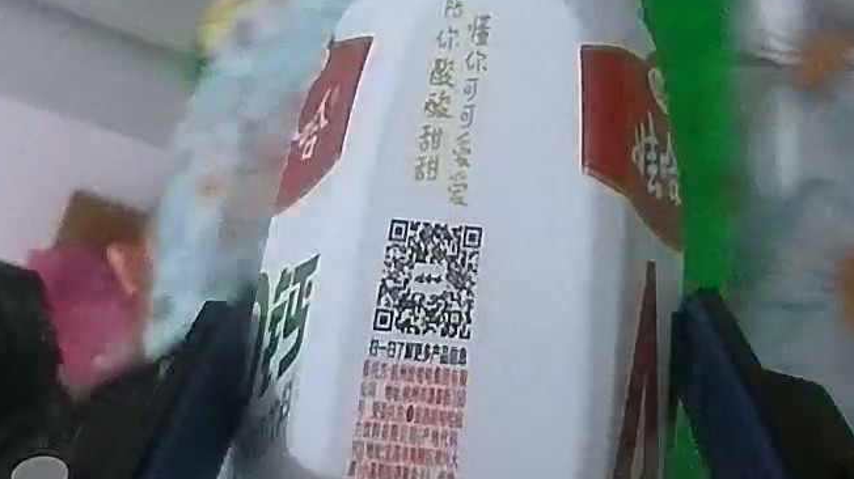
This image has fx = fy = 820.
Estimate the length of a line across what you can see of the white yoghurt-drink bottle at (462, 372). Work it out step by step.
Actual size ≈ 5.5 cm
Edges: (251, 356), (667, 388)
Size in pixels = √((667 − 251)² + (388 − 356)²) = 417 px
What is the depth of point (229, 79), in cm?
55.8
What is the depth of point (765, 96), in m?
0.183
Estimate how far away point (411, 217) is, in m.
0.100
